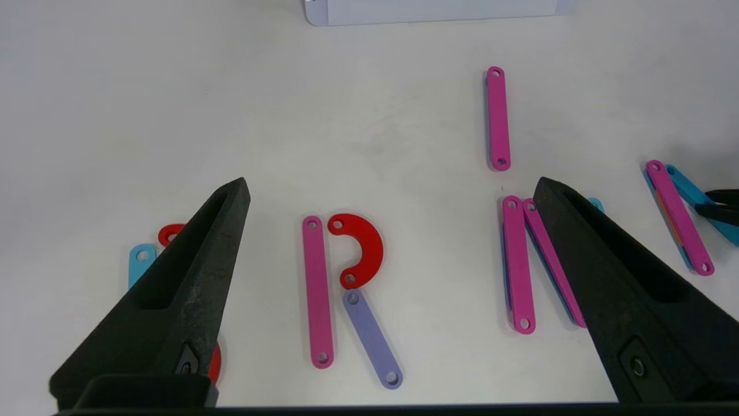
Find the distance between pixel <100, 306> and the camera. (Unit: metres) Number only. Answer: 0.298
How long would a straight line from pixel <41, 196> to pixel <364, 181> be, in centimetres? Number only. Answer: 28.7
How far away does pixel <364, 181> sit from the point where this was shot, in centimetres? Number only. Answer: 36.8
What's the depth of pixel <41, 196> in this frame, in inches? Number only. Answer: 12.7
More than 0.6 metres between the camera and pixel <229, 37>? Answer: No.
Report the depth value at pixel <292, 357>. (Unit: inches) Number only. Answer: 11.9
